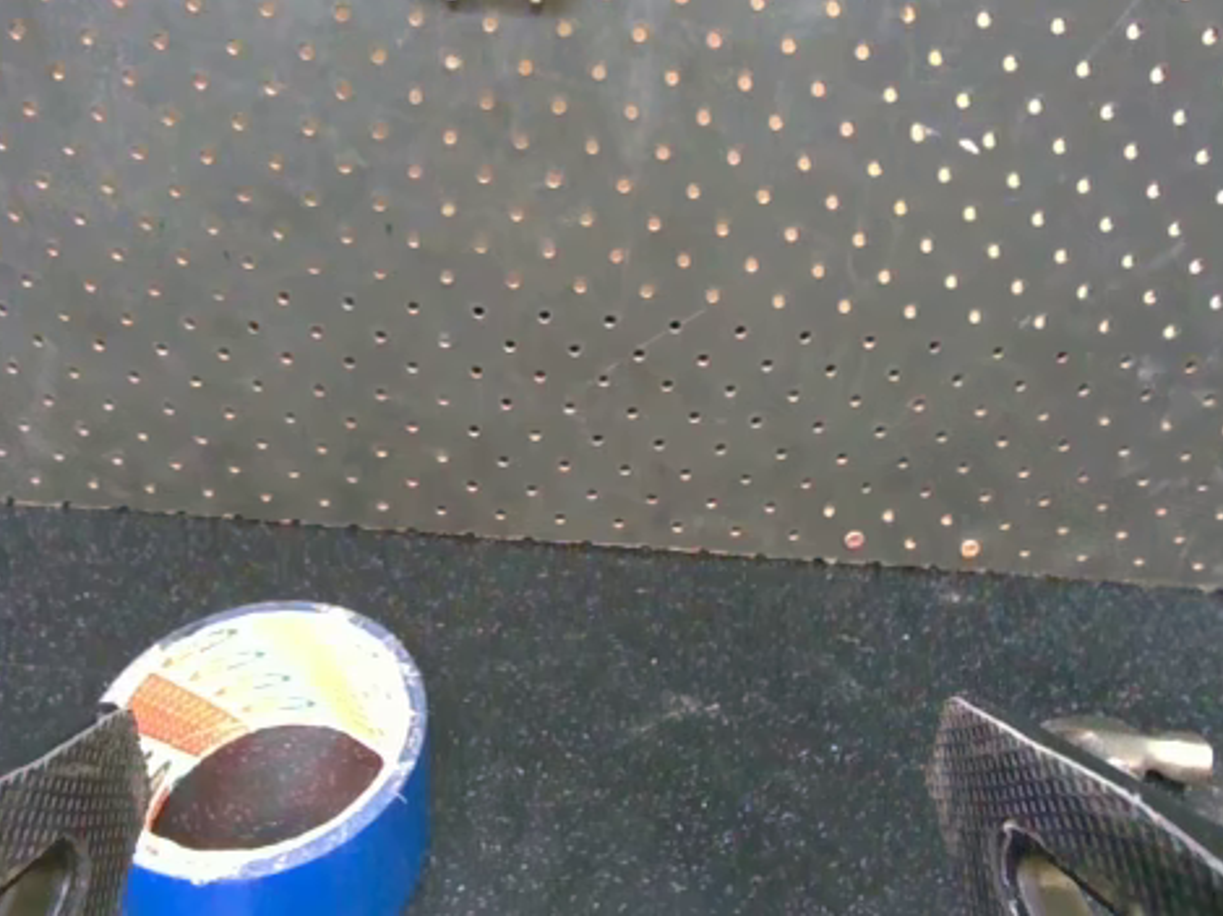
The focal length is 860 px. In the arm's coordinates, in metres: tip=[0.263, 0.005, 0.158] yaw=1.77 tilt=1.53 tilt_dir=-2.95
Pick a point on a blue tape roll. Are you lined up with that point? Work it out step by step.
Blue tape roll: at (345, 872)
Going straight down, the gripper lands: below the picture
Gap right in the picture ≈ -0.040 m
Gap up in the picture ≈ 0.052 m
Picture right, in the arm's axes = (cos(yaw), sin(yaw)) = (cos(1.77), sin(1.77)) = (-0.198, 0.980)
Picture up, in the arm's axes = (-sin(yaw), cos(yaw)) = (-0.980, -0.198)
Move = gap right × picture right + gap up × picture up = -0.040 × (-0.198, 0.980) + 0.052 × (-0.980, -0.198) = (-0.043, -0.049) m
Goal = tip + move = (0.263, 0.005) + (-0.043, -0.049) = (0.220, -0.044) m
Length of the move = √((-0.043)² + (-0.049)²) = 0.065 m
Lined up (within 0.02 m)? 0.065 ≥ 0.02, so no
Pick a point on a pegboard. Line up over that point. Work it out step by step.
Pegboard: at (833, 267)
Going straight down, the gripper lands: below the picture
Gap right in the picture ≈ 0.108 m
Gap up in the picture ≈ 0.245 m
Picture right, in the arm's axes = (cos(yaw), sin(yaw)) = (cos(1.77), sin(1.77)) = (-0.198, 0.980)
Picture up, in the arm's axes = (-sin(yaw), cos(yaw)) = (-0.980, -0.198)
Move = gap right × picture right + gap up × picture up = 0.108 × (-0.198, 0.980) + 0.245 × (-0.980, -0.198) = (-0.261, 0.057) m
Goal = tip + move = (0.263, 0.005) + (-0.261, 0.057) = (0.002, 0.062) m
Length of the move = √((-0.261)² + 0.057²) = 0.267 m
Lined up before the move (within 0.02 m)? 0.267 ≥ 0.02, so no
